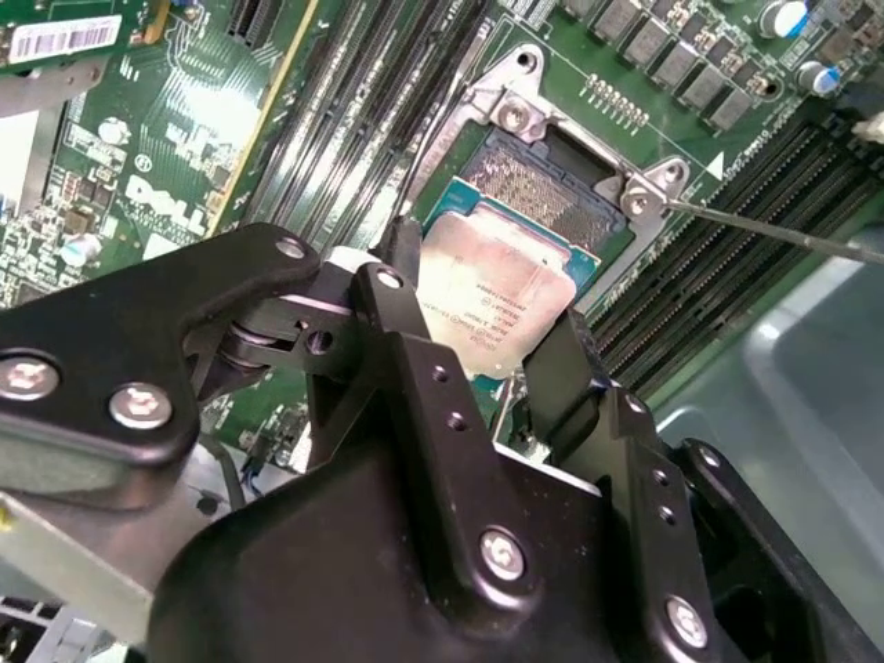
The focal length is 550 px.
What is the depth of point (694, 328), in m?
0.195
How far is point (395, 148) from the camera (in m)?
0.164
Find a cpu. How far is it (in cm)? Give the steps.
Position in the image: (491, 290)
Edge pixels: (421, 245), (551, 326)
Size in the image = √((551 − 421)² + (326 − 245)²) = 153 px
Real size ≈ 4.4 cm
Depth = focal length × real size / size in the image = 550 × 4.4 / 153 = 15.8 cm
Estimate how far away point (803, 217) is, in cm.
17.0
